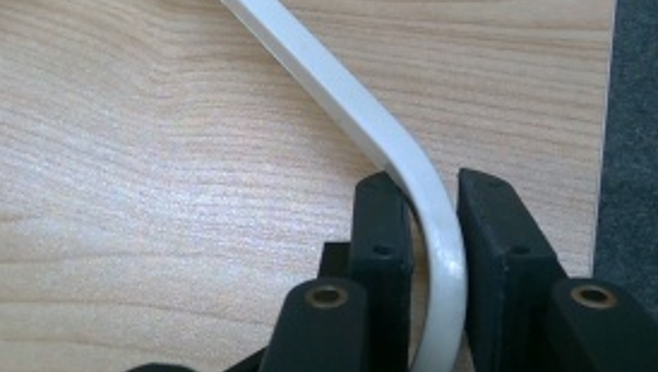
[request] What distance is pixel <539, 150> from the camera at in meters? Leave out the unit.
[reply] 0.121
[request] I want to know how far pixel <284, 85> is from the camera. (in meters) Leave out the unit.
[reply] 0.135
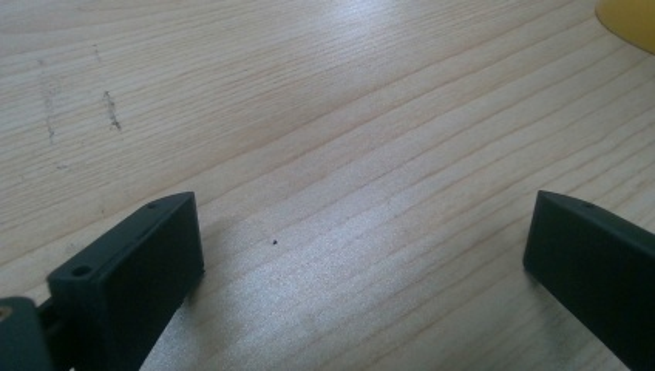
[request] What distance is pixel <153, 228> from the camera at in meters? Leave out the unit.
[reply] 0.069
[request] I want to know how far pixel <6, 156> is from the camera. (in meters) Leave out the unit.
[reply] 0.124
